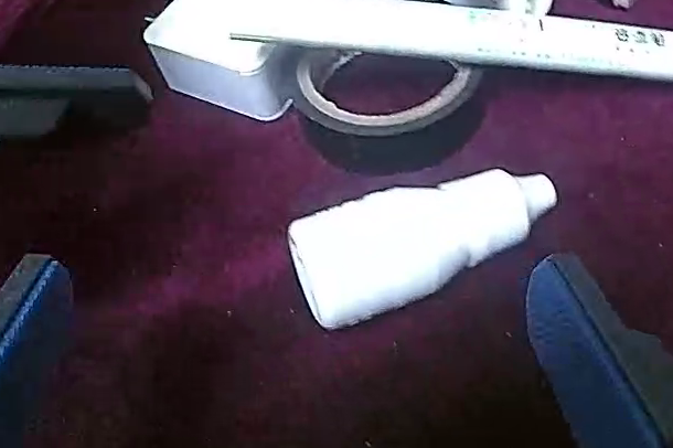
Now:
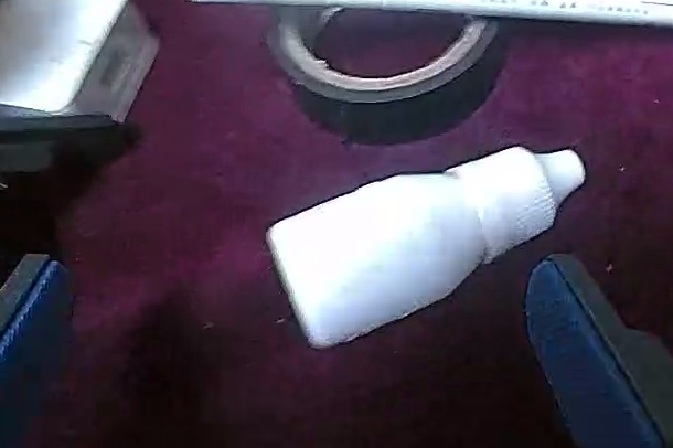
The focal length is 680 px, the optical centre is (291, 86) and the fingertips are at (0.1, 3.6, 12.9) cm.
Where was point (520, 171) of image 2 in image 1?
[500, 190]
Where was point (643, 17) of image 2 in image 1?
[610, 67]
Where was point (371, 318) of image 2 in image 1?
[371, 305]
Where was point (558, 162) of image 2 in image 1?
[534, 185]
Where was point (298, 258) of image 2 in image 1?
[308, 254]
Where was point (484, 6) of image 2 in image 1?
[473, 54]
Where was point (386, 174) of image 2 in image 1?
[386, 187]
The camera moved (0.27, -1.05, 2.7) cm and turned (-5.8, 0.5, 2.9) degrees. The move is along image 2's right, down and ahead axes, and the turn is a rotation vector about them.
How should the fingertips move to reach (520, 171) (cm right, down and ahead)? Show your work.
Same point in image 1: (500, 190)
Lens distortion: small
Corrected for the turn = (500, 190) rotated by (5.8, -0.5, -2.9) degrees = (495, 110)
Disparity in y = 110 - 171 = -61 px
Pixels from centre = 110 - 86 = 24 px
Depth = (focal length * move down - pixels from centre * move ahead) / disparity = (680 * (-1.05) - 24 * 2.7) / (-61) = (-714 - 64.8) / (-61) = -778.8 / (-61) = 12.8 cm
Right of the camera ~ 4.5 cm
Down from the camera ~ 1.7 cm
From the fingertips = (right, down, depth) - fingertips = (4.5, 1.7, 12.8) - (0.1, 3.6, 12.9) = (4.4, -1.9, -0.1) cm
Would closing now pinch that exact spot? no
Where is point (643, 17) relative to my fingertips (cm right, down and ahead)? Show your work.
Same point in image 1: (610, 67)
Lens distortion: too large to triangulate
Estimated depth ~ 14.0 cm
Right of the camera ~ 8.0 cm
Down from the camera ~ -1.6 cm
From the fingertips = (right, down, depth) - fingertips = (8.0, -1.6, 14.0) - (0.1, 3.6, 12.9) = (7.9, -5.2, 1.1) cm
Would closing now pinch that exact spot? no
